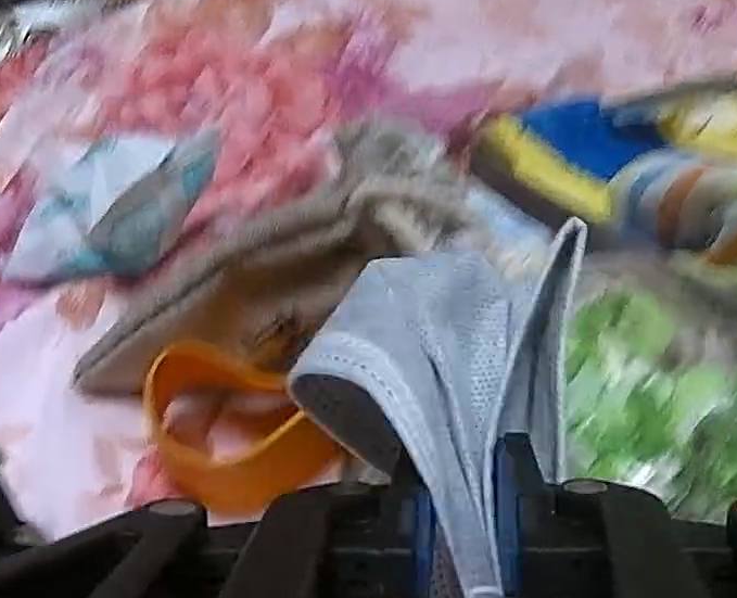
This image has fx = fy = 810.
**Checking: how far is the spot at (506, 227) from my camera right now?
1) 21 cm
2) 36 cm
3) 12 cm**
2) 36 cm

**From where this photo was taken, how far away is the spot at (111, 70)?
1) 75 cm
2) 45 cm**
2) 45 cm

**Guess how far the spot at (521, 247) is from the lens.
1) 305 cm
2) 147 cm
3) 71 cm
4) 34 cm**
4) 34 cm

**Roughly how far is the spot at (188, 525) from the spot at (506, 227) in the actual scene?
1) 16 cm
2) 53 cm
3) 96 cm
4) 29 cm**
4) 29 cm

